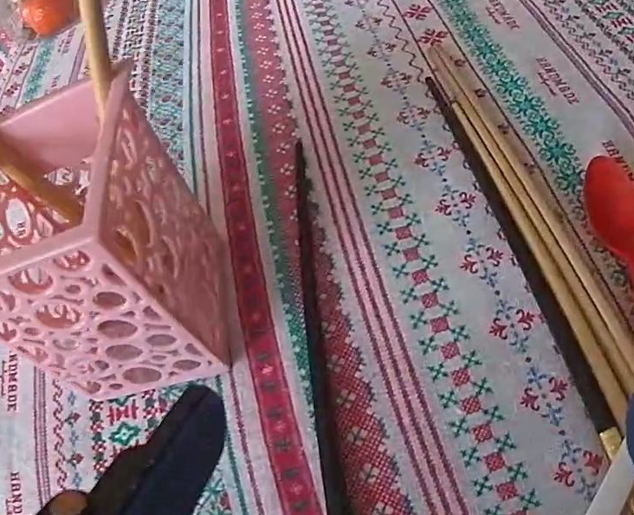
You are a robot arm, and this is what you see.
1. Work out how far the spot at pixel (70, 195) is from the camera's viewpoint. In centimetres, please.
19.6 cm
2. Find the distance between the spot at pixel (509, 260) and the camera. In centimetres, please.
19.8 cm
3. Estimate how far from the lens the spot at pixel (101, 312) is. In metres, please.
0.154 m
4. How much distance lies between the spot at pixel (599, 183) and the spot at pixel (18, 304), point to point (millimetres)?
217 mm
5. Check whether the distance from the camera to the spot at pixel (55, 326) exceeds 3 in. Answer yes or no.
yes
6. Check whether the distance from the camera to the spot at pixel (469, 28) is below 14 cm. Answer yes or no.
no
